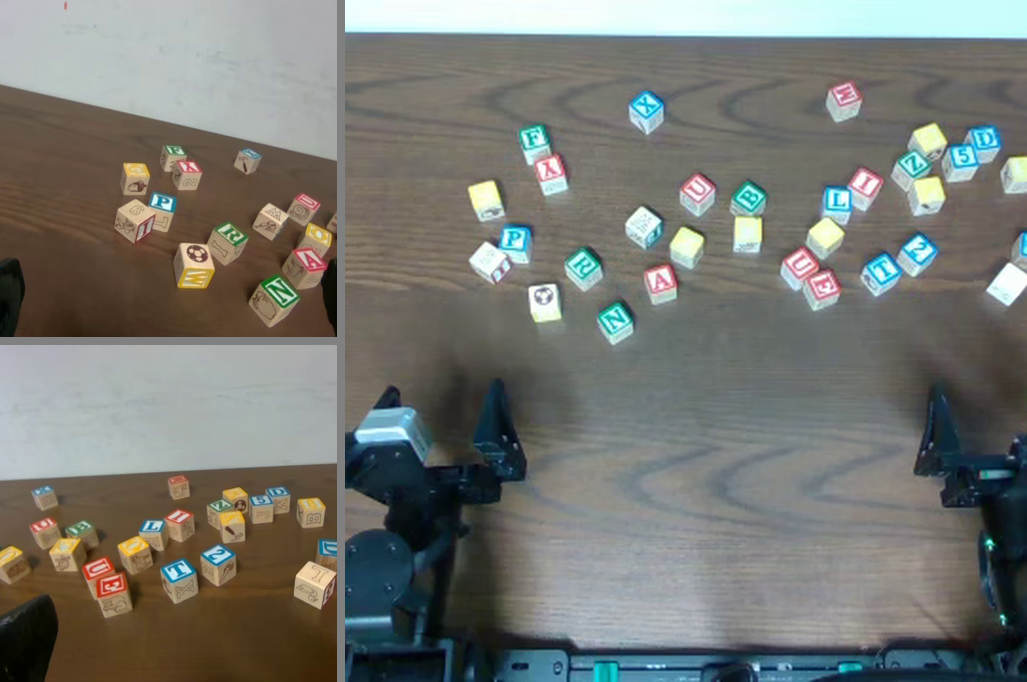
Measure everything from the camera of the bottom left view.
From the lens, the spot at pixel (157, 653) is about 27.9 centimeters away.
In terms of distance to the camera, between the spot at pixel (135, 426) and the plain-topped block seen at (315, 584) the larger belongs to the spot at pixel (135, 426).
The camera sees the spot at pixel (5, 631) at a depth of 7.7 centimeters.
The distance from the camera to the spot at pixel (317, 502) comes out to 39.7 centimeters.
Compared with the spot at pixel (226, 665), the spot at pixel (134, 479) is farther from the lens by 37.0 centimeters.
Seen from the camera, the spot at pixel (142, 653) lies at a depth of 28.2 centimeters.
